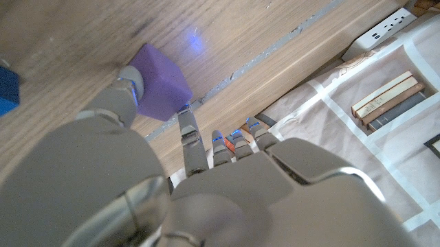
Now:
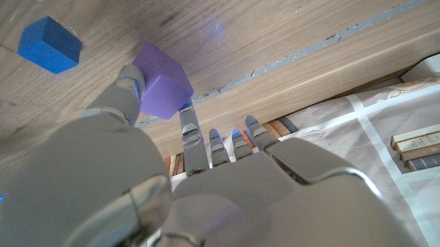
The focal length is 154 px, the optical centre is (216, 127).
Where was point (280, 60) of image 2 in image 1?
[255, 58]
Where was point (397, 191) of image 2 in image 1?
[368, 151]
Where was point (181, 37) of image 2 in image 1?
[156, 48]
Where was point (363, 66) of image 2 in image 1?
[317, 52]
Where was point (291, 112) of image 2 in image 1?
[265, 107]
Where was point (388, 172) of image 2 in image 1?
[357, 138]
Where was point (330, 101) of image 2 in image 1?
[295, 89]
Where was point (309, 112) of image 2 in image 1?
[280, 103]
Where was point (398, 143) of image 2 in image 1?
[357, 111]
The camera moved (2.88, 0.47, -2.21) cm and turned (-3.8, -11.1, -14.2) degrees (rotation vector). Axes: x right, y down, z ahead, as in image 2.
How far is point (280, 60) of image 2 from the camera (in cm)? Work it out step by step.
Match in image 1: (255, 58)
Lens distortion: small, but non-square pixels can throw off triangulation
Estimated depth: about 23.0 cm
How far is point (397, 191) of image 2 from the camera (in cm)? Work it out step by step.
Match in image 1: (368, 151)
Lens distortion: small, but non-square pixels can throw off triangulation
Estimated depth: about 32.0 cm
